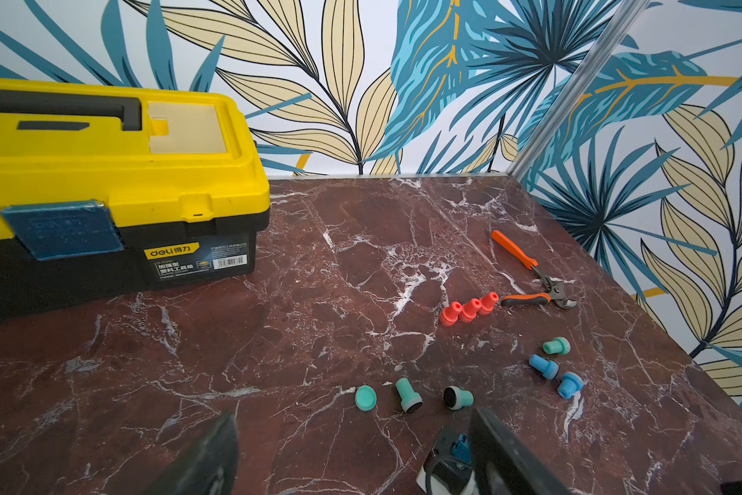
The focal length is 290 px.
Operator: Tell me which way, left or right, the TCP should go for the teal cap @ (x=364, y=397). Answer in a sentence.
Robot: Relative to the gripper, the teal cap @ (x=364, y=397) is on the right.
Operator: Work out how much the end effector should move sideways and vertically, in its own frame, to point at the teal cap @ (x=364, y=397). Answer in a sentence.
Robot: The gripper should go 0.013 metres to the right and 0.221 metres down.
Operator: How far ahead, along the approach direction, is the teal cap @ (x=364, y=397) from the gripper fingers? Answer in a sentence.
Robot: Projected onto the approach axis, the distance from the fingertips to the teal cap @ (x=364, y=397) comes to 0.186 metres.
